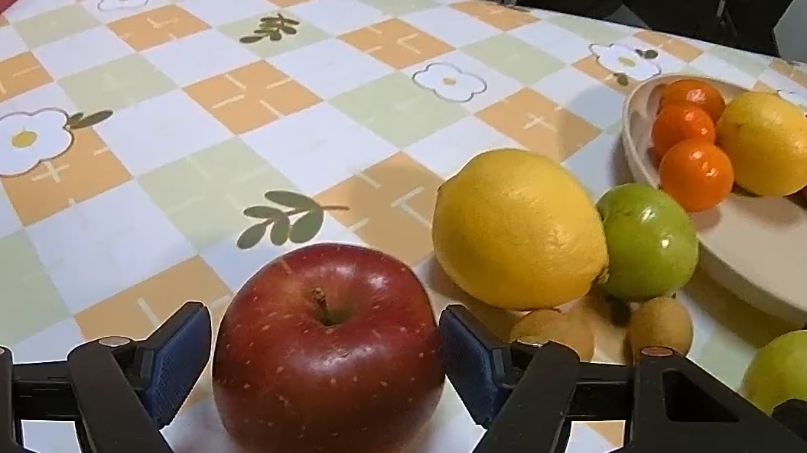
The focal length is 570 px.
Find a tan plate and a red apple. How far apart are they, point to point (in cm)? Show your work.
Tan plate: at (793, 253), depth: about 22.2 cm
Red apple: at (328, 356), depth: about 11.7 cm
Gap across the image: about 24.4 cm
Depth gap = 22.2 - 11.7 = 10.5 cm
Total distance = sqrt(gap across the image^2 + depth gap^2) = sqrt(24.4^2 + 10.5^2) = 26.6 cm
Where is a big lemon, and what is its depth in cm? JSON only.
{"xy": [518, 230], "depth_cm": 17.5}
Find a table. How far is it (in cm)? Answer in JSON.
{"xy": [151, 92], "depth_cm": 30.3}
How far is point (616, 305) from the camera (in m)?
0.205
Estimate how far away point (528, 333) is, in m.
0.173
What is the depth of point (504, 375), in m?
0.099
